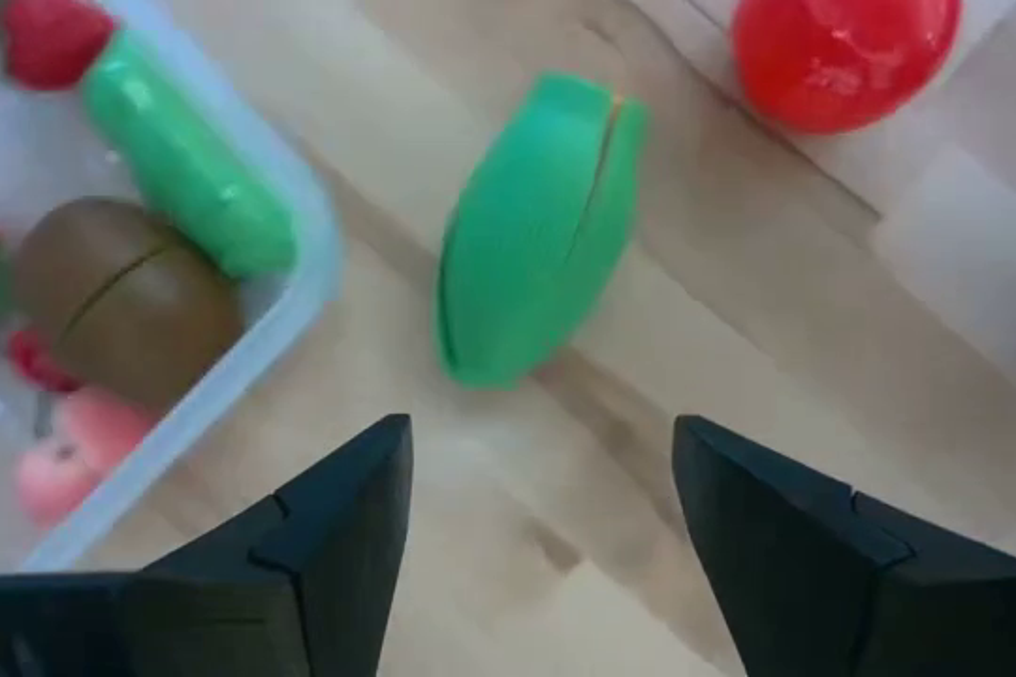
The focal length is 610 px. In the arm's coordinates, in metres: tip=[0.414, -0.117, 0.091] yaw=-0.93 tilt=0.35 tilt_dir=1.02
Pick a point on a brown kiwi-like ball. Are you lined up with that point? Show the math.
Brown kiwi-like ball: at (125, 299)
Going straight down, the gripper lands at: (571, 381)
Error right in the image ≈ -0.119 m
Error up in the image ≈ 0.025 m
Image right, in the arm's axes = (cos(yaw), sin(yaw)) = (cos(-0.93), sin(-0.93)) = (0.598, -0.802)
Image up, in the arm's axes = (-sin(yaw), cos(yaw)) = (0.802, 0.598)
Move = error right × image right + error up × image up = -0.119 × (0.598, -0.802) + 0.025 × (0.802, 0.598) = (-0.051, 0.110) m
Goal = tip + move = (0.414, -0.117) + (-0.051, 0.110) = (0.363, -0.007) m
Distance to move = √((-0.051)² + 0.110²) = 0.121 m
Lined up (within 0.02 m)? 0.121 ≥ 0.02, so no
